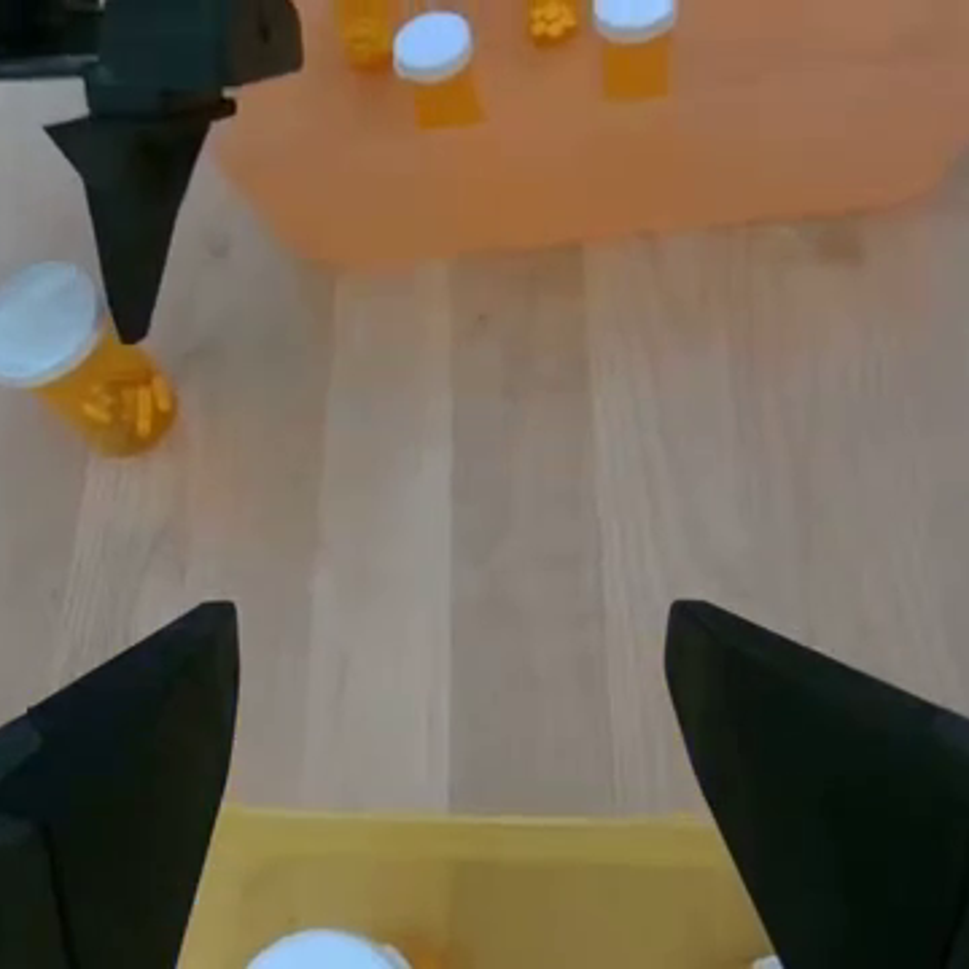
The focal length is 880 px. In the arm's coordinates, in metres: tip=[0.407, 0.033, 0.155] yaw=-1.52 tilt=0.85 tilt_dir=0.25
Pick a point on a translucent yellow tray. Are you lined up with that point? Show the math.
Translucent yellow tray: pixel (483, 892)
Spot straight below the gripper: (544, 812)
Gap right in the picture ≈ -0.018 m
Gap up in the picture ≈ -0.020 m
Picture right, in the arm's axes = (cos(yaw), sin(yaw)) = (cos(-1.52), sin(-1.52)) = (0.051, -0.999)
Picture up, in the arm's axes = (-sin(yaw), cos(yaw)) = (0.999, 0.051)
Move = gap right × picture right + gap up × picture up = -0.018 × (0.051, -0.999) + (-0.020) × (0.999, 0.051) = (-0.021, 0.017) m
New position = tip + move = (0.407, 0.033) + (-0.021, 0.017) = (0.386, 0.050) m
Length of the move = √((-0.021)² + 0.017²) = 0.027 m
Lined up (within 0.02 m)? 0.027 ≥ 0.02, so no
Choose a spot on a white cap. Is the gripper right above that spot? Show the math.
White cap: pixel (33, 337)
Spot straight below the gripper: (544, 812)
Gap right in the picture ≈ -0.142 m
Gap up in the picture ≈ 0.138 m
Picture right, in the arm's axes = (cos(yaw), sin(yaw)) = (cos(-1.52), sin(-1.52)) = (0.051, -0.999)
Picture up, in the arm's axes = (-sin(yaw), cos(yaw)) = (0.999, 0.051)
Move = gap right × picture right + gap up × picture up = -0.142 × (0.051, -0.999) + 0.138 × (0.999, 0.051) = (0.131, 0.149) m
New position = tip + move = (0.407, 0.033) + (0.131, 0.149) = (0.538, 0.182) m
Length of the move = √(0.131² + 0.149²) = 0.198 m
Lined up (within 0.02 m)? 0.198 ≥ 0.02, so no
